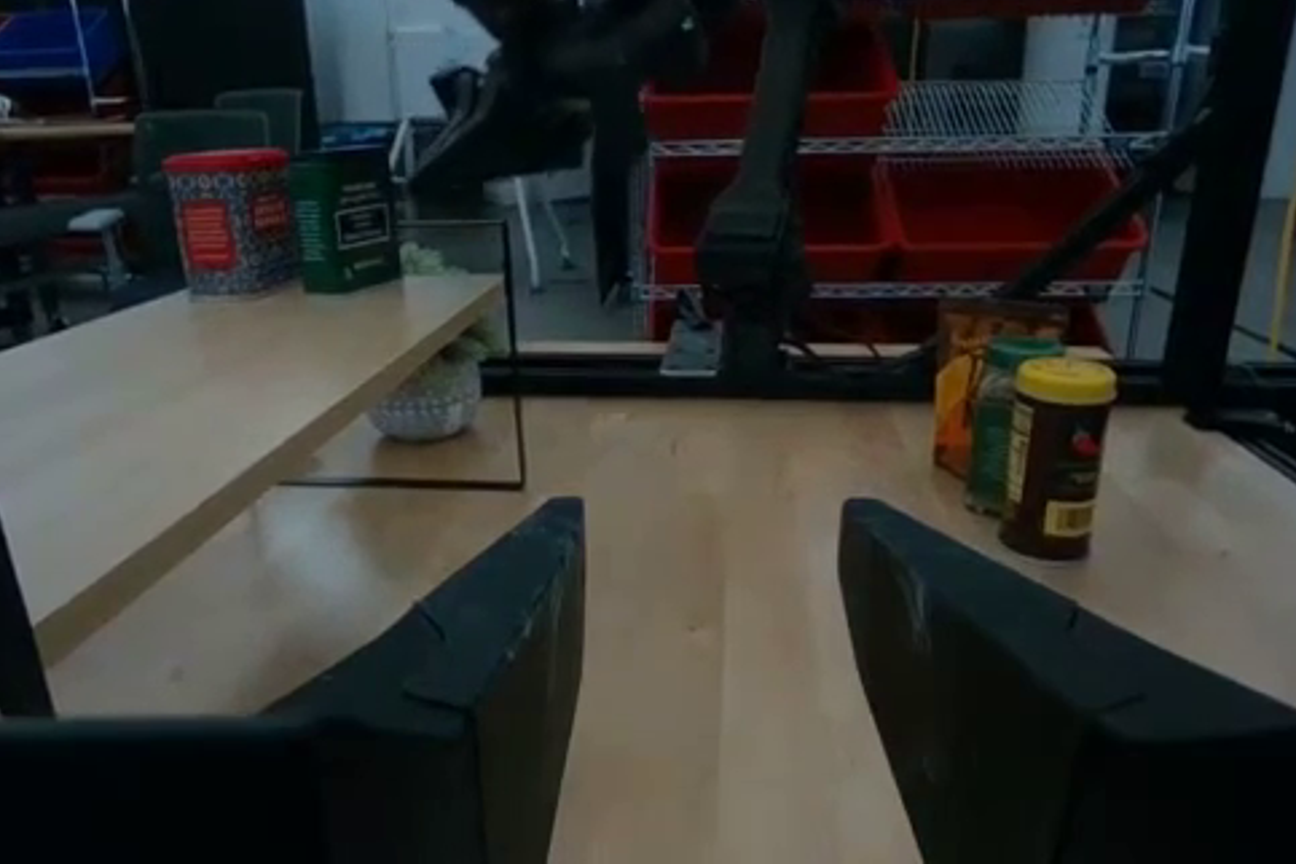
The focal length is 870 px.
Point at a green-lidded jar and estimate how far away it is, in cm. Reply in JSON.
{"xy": [1012, 352], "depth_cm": 51.7}
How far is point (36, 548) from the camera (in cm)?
22.0
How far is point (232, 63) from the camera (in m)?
3.355
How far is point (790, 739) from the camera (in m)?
0.363
